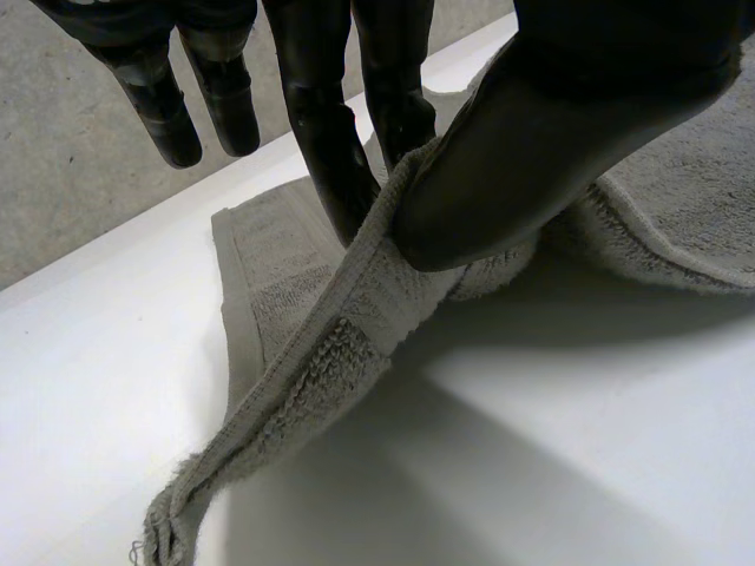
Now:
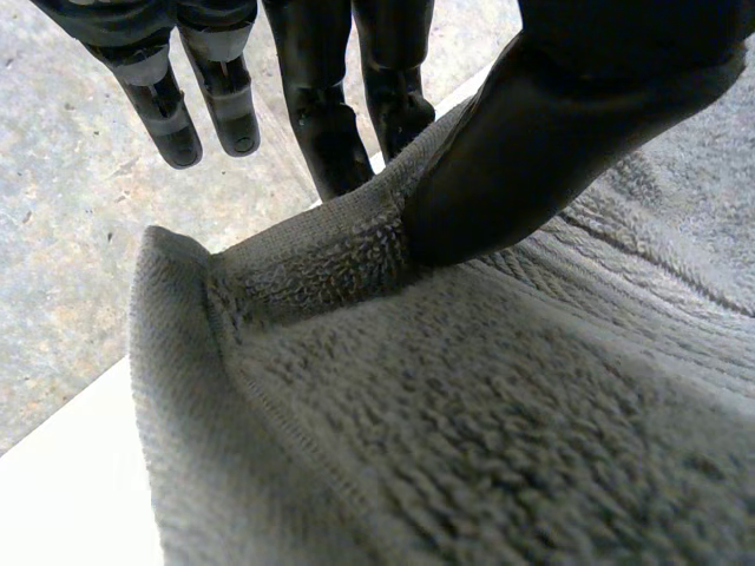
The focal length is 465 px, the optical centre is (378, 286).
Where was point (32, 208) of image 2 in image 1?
[12, 129]
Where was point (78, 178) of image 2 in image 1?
[50, 112]
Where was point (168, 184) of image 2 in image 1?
[121, 126]
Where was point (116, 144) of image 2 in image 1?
[83, 89]
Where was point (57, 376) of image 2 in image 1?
[20, 256]
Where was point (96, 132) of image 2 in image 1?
[67, 78]
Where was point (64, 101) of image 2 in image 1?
[44, 50]
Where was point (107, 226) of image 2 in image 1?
[70, 152]
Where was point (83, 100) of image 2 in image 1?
[59, 51]
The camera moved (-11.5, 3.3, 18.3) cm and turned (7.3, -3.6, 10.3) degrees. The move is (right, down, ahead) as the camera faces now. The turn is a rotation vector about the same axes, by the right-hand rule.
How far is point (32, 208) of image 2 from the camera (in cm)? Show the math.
Same point in image 1: (12, 129)
Lens distortion: small
With the camera's turn undone = (12, 129) rotated by (-7.3, 3.6, -10.3) degrees = (50, 258)
Shift in y = 258 − 208 = 50 px
Pixels from centre = 258 − 286 = -28 px
Depth = (focal length × move down − pixels from centre × move ahead) / shift = (465 × 3.3 − (-28) × 18.3) / 50 = (1534.5 − (-512.4)) / 50 = 2046.9 / 50 = 40.9 cm
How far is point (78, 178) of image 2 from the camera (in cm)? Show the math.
Same point in image 1: (50, 112)
Lens distortion: small
With the camera's turn undone = (50, 112) rotated by (-7.3, 3.6, -10.3) degrees = (82, 236)
Shift in y = 236 − 178 = 58 px
Pixels from centre = 236 − 286 = -50 px
Depth = (focal length × move down − pixels from centre × move ahead) / shift = (465 × 3.3 − (-50) × 18.3) / 58 = (1534.5 − (-915)) / 58 = 2449.5 / 58 = 42.2 cm
